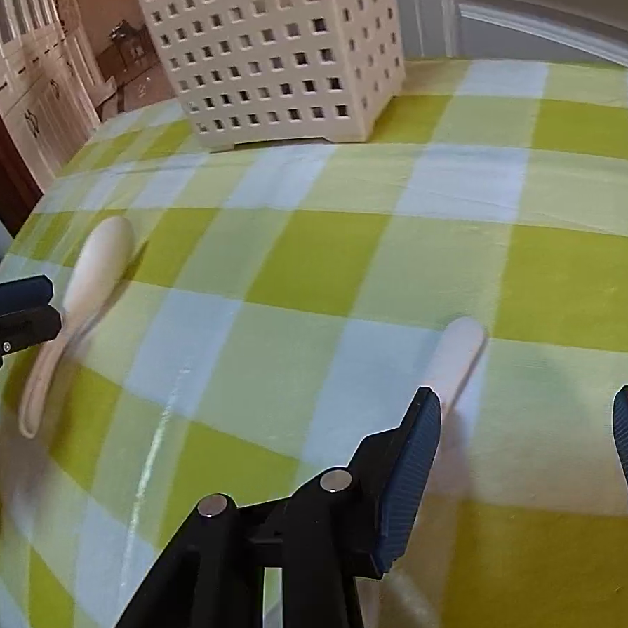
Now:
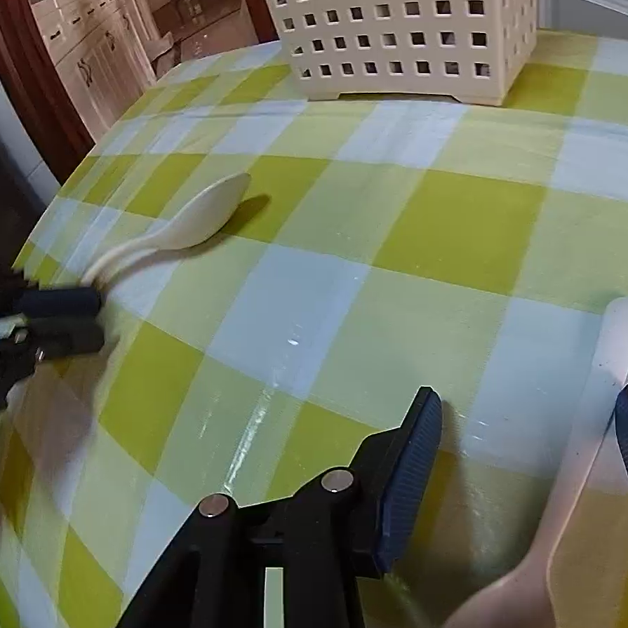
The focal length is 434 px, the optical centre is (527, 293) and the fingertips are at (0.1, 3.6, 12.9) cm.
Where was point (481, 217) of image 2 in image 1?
[332, 249]
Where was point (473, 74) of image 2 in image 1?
[336, 115]
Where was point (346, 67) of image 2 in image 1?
[234, 120]
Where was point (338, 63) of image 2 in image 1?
[227, 117]
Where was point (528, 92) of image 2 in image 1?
[392, 124]
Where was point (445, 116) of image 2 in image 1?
[316, 157]
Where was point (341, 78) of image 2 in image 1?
[231, 130]
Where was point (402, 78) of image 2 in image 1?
[279, 126]
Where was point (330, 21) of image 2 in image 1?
[215, 80]
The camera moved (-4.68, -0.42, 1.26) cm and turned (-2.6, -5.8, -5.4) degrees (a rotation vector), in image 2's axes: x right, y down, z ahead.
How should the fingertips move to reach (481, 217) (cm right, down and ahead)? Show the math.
Same point in image 1: (332, 249)
Lens distortion: too large to triangulate
Depth ≈ 17.1 cm
Right of the camera = (x − centre x) × depth / focal length = (481 − 527) × 17.1 / 434 = -1.8 cm
Down from the camera = (y − centre y) × depth / focal length = (217 − 293) × 17.1 / 434 = -3.0 cm
Offset = (right, down, depth) − fingertips = (-1.8, -3.0, 17.1) − (0.1, 3.6, 12.9) = (-1.9, -6.6, 4.2) cm
Between the fingers? no
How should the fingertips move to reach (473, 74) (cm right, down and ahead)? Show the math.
Same point in image 1: (336, 115)
Lens distortion: too large to triangulate
Depth ≈ 20.0 cm
Right of the camera ≈ -2.8 cm
Down from the camera ≈ -11.2 cm
Offset = (right, down, depth) − fingertips = (-2.8, -11.2, 20.0) − (0.1, 3.6, 12.9) = (-2.9, -14.8, 7.1) cm
Between the fingers? no
